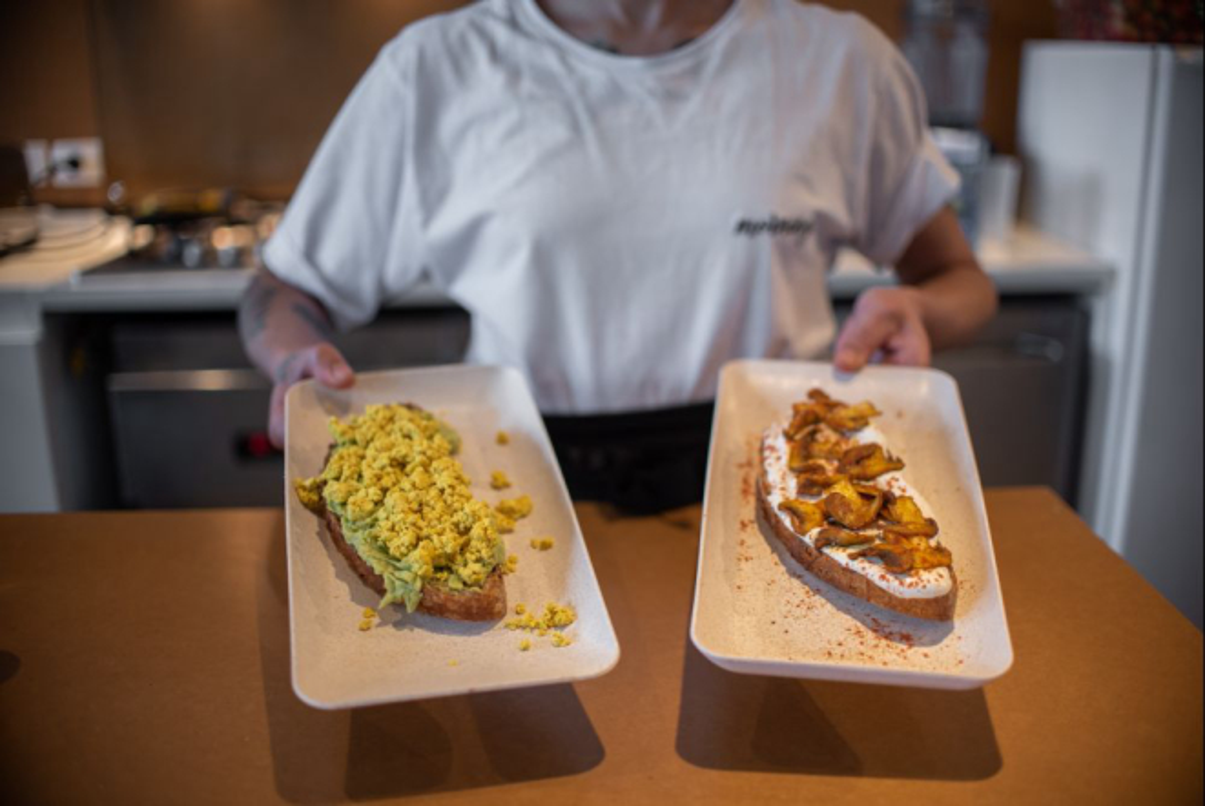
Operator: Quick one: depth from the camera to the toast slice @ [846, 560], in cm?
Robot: Approx. 114.0 centimeters.
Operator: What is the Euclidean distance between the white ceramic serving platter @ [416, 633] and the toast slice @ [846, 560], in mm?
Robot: Approx. 284 millimeters.
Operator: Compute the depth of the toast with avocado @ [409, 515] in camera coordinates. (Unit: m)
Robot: Approx. 1.155 meters.
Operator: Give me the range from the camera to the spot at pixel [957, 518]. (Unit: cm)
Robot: Approx. 122.9 centimeters.
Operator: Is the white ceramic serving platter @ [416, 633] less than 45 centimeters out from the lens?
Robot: Nope.
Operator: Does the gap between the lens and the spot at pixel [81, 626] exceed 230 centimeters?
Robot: Nope.
